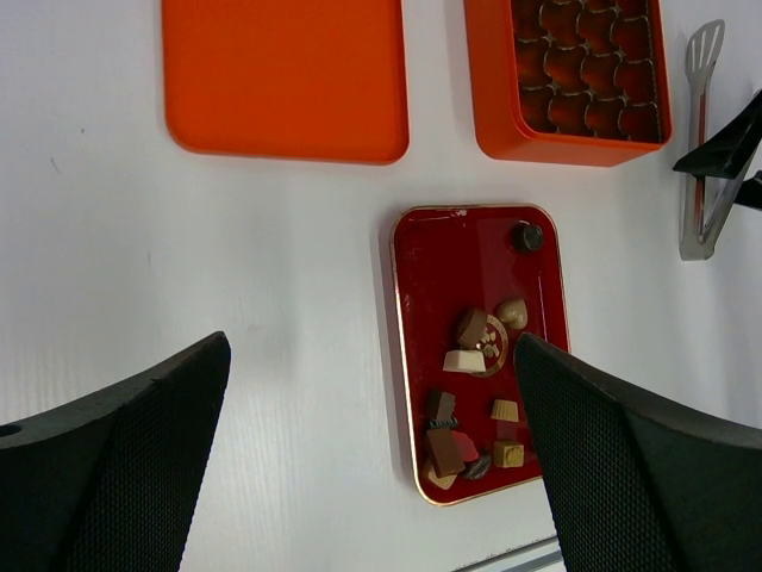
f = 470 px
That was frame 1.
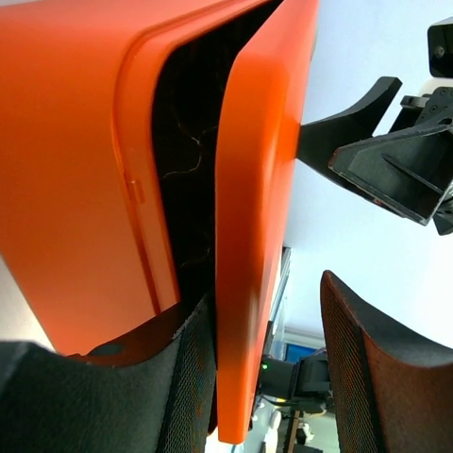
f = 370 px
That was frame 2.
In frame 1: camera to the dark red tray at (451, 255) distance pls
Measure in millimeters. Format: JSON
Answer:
{"value_mm": 402}
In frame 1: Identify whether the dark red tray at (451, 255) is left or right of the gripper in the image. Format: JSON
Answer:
{"value": "right"}
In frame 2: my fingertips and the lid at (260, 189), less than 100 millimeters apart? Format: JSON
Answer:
{"value": true}
